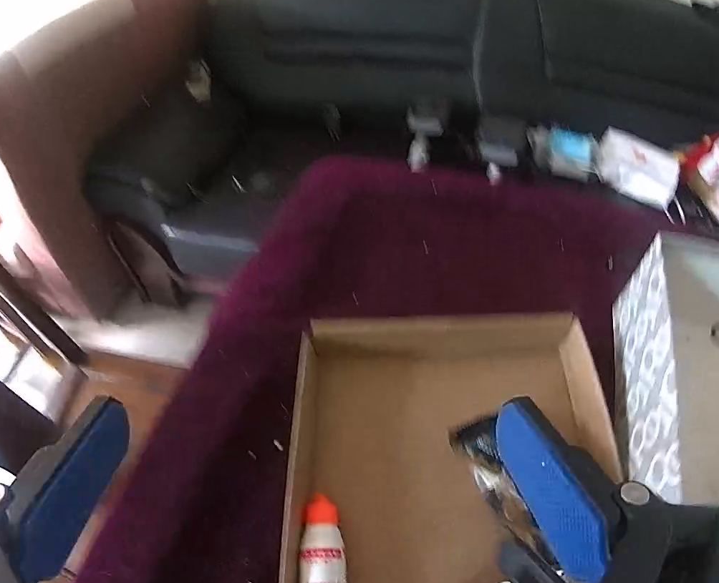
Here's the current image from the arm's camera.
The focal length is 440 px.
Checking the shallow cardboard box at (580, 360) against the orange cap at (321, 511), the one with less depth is the orange cap.
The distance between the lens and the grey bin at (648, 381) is 23.7 centimeters.
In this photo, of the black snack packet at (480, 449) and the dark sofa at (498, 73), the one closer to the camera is the black snack packet.
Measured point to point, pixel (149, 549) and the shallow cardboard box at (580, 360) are 32.7 centimeters apart.
